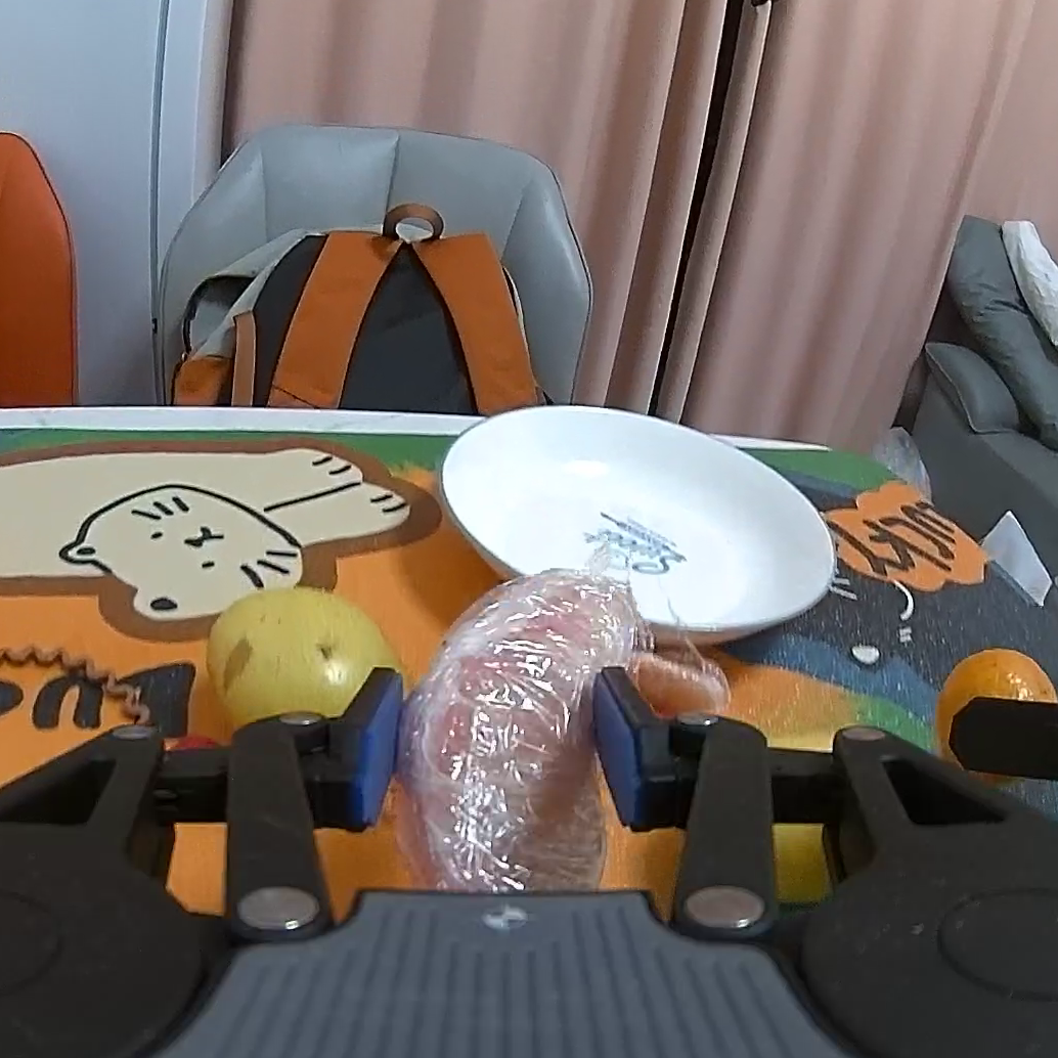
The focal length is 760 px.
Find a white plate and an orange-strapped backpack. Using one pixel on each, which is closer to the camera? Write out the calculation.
White plate: at (722, 548), depth ~ 40.5 cm
Orange-strapped backpack: at (398, 322), depth ~ 71.3 cm
Comparison: 40.5 < 71.3
Closer to the camera: white plate
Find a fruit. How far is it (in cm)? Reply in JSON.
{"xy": [284, 651], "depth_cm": 22.6}
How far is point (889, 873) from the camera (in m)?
0.057
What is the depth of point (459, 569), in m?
0.367
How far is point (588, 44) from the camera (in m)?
1.292
